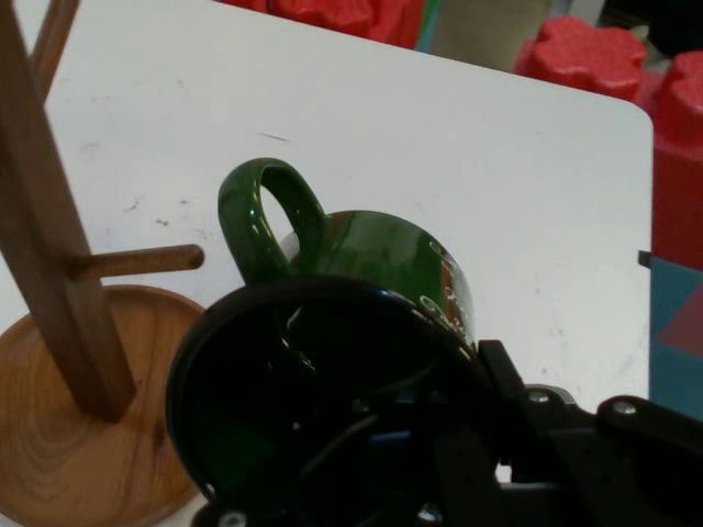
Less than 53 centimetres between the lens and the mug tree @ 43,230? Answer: yes
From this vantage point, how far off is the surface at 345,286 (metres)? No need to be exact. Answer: It's 0.15 metres away.
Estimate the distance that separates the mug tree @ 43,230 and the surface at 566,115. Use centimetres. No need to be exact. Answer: Roughly 47 centimetres in a straight line.
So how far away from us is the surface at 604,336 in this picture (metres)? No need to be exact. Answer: Its depth is about 0.44 metres.
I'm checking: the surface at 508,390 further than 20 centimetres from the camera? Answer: no
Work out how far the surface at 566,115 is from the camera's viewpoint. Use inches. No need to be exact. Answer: About 23 inches.
